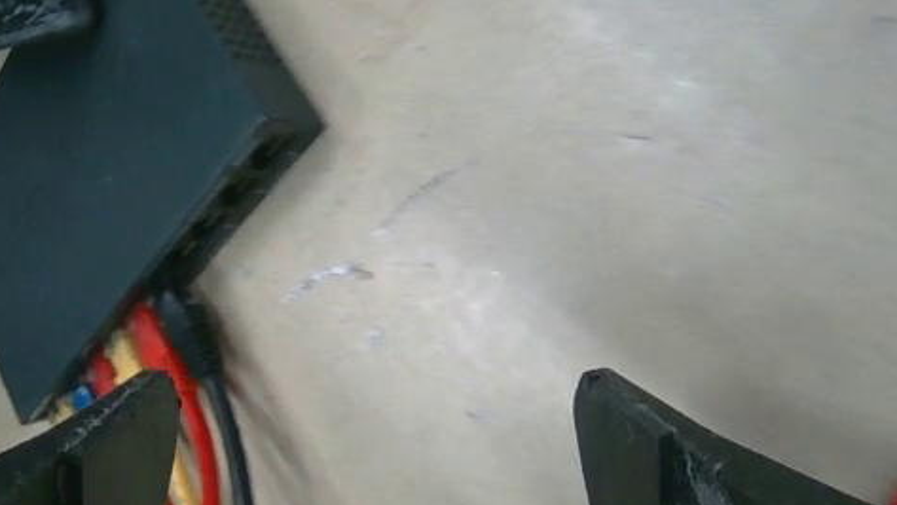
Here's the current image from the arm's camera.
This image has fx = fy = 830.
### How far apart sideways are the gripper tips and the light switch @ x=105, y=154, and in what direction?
8.3 centimeters to the left, approximately.

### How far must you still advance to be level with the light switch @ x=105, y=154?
Roughly 12.1 centimeters ahead of the tips.

